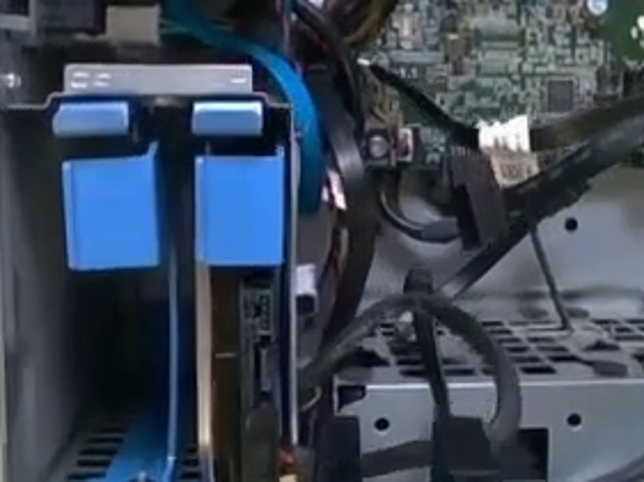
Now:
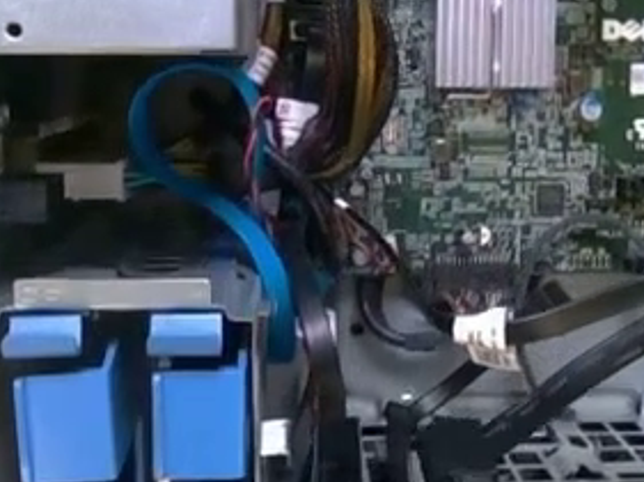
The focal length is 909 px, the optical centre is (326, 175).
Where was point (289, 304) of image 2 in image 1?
[319, 143]
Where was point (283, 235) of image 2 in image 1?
[311, 79]
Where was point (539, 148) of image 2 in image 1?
[548, 44]
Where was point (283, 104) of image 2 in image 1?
out of view
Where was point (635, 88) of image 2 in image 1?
out of view
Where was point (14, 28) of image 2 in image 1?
out of view
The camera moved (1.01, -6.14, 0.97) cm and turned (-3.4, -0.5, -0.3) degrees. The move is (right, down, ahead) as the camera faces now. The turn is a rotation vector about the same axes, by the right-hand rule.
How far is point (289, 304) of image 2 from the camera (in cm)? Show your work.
Match in image 1: (319, 143)
Lens distortion: small
With the camera's turn undone = (319, 143) rotated by (3.4, 0.5, 0.3) degrees = (327, 89)
Shift in y = 89 - 304 = -215 px
Pixels from centre = 89 - 175 = -86 px
Depth = (focal length × move down - pixels from centre × move ahead) / shift = (909 × (-6.14) - (-86) × 0.97) / (-215) = (-5581.26 - (-83.42)) / (-215) = -5497.84 / (-215) = 25.6 cm
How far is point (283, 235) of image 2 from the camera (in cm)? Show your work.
Match in image 1: (311, 79)
Lens distortion: small
With the camera's turn undone = (311, 79) rotated by (3.4, 0.5, 0.3) degrees = (319, 24)
Shift in y = 24 - 235 = -211 px
Pixels from centre = 24 - 175 = -151 px
Depth = (focal length × move down - pixels from centre × move ahead) / shift = (909 × (-6.14) - (-151) × 0.97) / (-211) = (-5581.26 - (-146.47)) / (-211) = -5434.79 / (-211) = 25.8 cm
